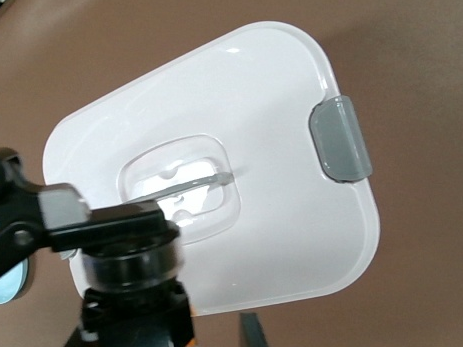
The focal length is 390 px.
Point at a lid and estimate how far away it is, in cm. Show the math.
Location: (239, 133)
Endpoints: (161, 67), (278, 302)
Apparent span = √((278 - 161)² + (302 - 67)²) = 263 px
Real span ≈ 23.9 cm
Depth = focal length · real span / apparent span = 390 · 23.9 / 263 = 35.4 cm
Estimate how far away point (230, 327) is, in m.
0.531
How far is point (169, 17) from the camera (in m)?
0.525
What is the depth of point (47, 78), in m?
0.634
